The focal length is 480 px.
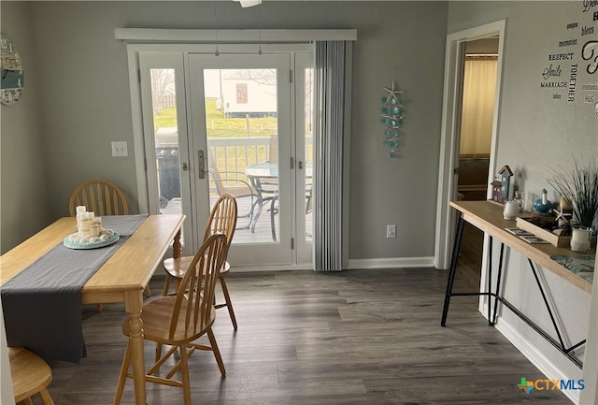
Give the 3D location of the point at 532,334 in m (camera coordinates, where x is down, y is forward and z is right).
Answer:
(0.80, 2.93, 1.41)

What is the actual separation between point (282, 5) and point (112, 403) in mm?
3102

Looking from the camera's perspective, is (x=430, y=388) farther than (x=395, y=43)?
No

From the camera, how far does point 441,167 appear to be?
421cm

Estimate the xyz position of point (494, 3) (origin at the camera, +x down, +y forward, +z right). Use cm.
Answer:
(-134, 325, 132)

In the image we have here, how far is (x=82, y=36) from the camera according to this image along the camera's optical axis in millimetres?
3826

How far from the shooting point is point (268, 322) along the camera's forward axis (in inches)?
133

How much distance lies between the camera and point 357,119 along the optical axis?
413 cm

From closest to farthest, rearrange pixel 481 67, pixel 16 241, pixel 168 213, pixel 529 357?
pixel 529 357 < pixel 16 241 < pixel 168 213 < pixel 481 67

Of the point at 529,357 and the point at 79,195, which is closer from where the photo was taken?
the point at 529,357

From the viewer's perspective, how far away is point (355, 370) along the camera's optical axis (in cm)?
279

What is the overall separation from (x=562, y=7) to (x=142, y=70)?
300 cm

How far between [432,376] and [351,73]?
245 centimetres

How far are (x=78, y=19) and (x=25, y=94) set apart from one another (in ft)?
2.33

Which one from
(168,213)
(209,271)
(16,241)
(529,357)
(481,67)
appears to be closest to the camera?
(209,271)

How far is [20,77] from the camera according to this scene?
3570 mm

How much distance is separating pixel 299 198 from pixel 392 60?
142 centimetres

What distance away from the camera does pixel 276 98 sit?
4.07 metres

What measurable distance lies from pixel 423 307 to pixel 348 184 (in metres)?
1.22

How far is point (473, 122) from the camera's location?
6.33 meters

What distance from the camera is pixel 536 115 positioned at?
2.83 metres

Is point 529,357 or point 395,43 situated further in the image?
point 395,43

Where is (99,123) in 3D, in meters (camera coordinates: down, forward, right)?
(-0.65, 3.98, -1.64)
